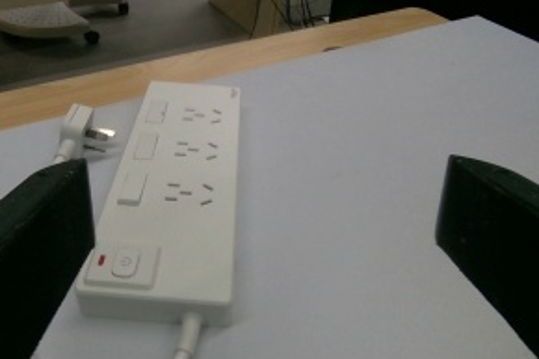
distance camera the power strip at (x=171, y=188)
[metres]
0.274 m
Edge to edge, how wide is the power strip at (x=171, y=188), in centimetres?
8.5 cm
